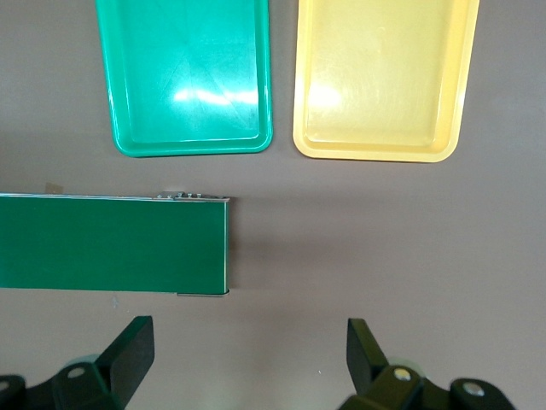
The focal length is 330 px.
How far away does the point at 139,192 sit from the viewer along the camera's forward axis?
564 mm

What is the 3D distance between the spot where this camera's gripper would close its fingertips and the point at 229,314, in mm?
476

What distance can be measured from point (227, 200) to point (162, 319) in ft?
0.922

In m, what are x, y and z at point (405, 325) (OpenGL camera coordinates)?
(0.247, -0.226, -0.621)

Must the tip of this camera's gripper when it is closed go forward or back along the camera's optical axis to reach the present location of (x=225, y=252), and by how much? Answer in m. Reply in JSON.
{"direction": "forward", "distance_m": 0.357}

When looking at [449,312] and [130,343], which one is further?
[449,312]

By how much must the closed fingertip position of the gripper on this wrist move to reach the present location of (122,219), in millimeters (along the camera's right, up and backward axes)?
(-222, 39, -338)

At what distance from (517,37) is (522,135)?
15.4 cm

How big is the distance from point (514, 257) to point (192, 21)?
68.4 cm

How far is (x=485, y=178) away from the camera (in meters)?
0.562

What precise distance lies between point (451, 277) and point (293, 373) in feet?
1.148

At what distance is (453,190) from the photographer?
56.7cm

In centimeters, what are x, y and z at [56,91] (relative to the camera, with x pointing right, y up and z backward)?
(-35.4, 18.5, -52.9)

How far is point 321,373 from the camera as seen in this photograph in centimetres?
64.1

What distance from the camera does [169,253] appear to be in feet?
1.687

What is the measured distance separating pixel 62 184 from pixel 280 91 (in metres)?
0.401

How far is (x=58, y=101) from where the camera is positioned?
20.94 inches

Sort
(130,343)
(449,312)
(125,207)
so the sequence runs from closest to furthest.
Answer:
(130,343)
(125,207)
(449,312)

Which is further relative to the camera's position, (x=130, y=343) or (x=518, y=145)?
(x=518, y=145)

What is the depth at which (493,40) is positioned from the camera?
516mm

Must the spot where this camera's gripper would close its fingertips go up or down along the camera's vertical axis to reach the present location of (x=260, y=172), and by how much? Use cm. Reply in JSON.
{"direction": "up", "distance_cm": 11.6}

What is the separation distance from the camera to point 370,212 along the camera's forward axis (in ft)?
1.882

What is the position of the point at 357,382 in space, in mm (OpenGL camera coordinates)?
(32, -70, -130)

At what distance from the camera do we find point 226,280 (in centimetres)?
52.9

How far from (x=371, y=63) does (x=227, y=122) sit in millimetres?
250

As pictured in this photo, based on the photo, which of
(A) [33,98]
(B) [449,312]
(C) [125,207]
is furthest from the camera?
(B) [449,312]

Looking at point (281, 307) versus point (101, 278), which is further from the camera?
point (281, 307)
